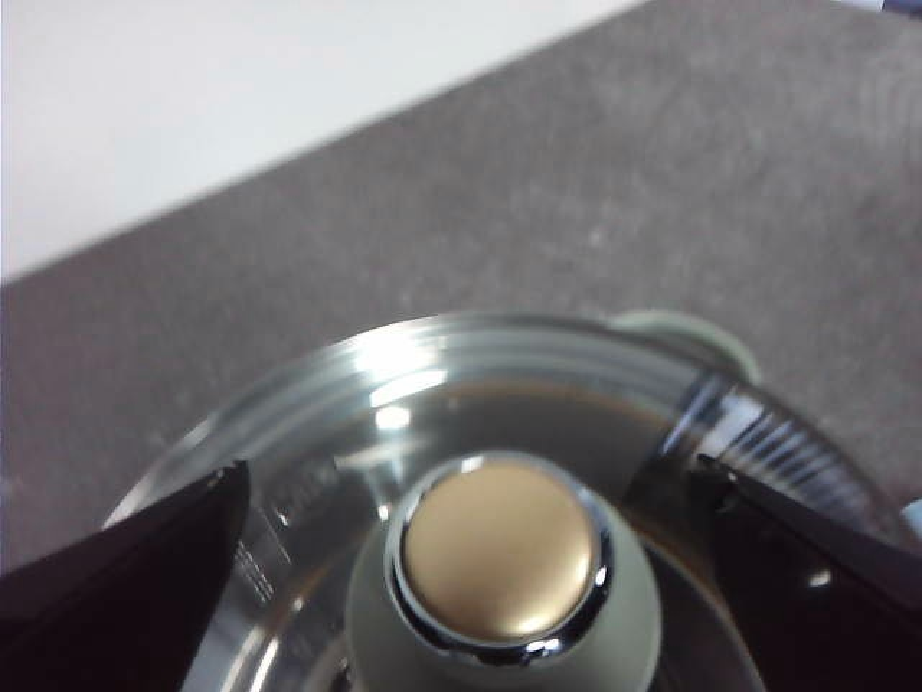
Estimate the camera's range to the lid at (347, 426).
A: 32.0 cm
B: 22.7 cm
C: 16.1 cm
D: 45.2 cm
Answer:
B
From the jaws, how far left or right is the lid at (347, 426)?
A: 4.3 cm right
B: 4.3 cm left
Answer:
B
